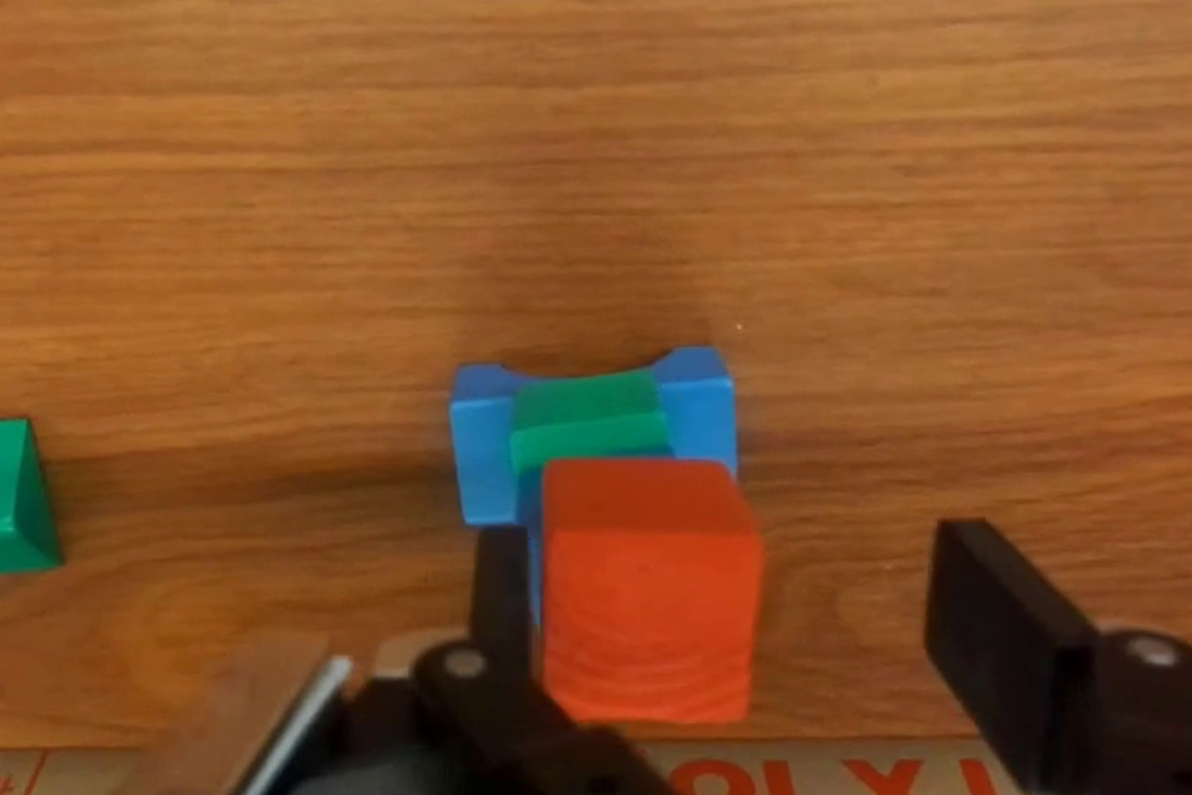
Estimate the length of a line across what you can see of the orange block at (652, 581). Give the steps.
Physical span ≈ 4.0 cm
Opposite edges: (652, 458), (652, 721)
Span in pixels = 721 − 458 = 263 px
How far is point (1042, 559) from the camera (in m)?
0.283
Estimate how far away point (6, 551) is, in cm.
27.3
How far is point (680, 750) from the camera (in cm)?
31.4
